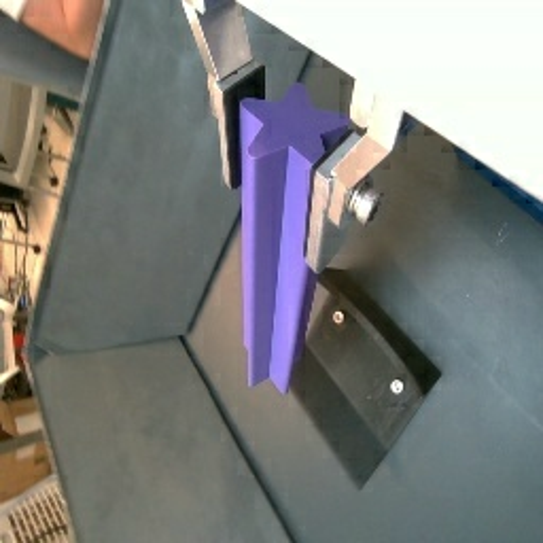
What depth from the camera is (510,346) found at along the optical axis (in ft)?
0.882

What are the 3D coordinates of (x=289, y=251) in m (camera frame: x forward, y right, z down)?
(0.147, 0.011, -0.007)

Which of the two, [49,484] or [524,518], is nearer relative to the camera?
[524,518]

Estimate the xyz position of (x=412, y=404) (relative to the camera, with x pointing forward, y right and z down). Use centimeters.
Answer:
(30.6, 13.7, 9.3)

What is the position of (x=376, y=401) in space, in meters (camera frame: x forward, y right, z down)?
(0.326, 0.110, 0.097)

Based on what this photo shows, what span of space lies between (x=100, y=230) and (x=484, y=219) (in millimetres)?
449

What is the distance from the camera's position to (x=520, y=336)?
26.5 centimetres

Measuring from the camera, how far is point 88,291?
485 mm

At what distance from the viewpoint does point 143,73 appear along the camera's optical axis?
0.389 metres

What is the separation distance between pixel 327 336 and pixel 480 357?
14.1 centimetres

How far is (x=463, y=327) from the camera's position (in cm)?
28.9

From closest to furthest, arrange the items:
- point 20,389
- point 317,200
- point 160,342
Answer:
point 317,200, point 160,342, point 20,389

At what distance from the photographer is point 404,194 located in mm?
321

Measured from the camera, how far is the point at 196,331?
498mm

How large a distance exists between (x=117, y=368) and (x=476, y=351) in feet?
1.519

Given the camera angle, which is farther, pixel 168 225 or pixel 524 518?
pixel 168 225

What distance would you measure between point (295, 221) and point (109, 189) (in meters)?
0.377

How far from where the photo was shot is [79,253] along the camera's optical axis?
465mm

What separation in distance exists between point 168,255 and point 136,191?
0.250 feet

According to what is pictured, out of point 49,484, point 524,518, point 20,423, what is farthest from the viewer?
point 20,423

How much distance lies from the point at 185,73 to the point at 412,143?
26.0 centimetres

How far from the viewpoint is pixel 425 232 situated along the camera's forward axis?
1.015ft
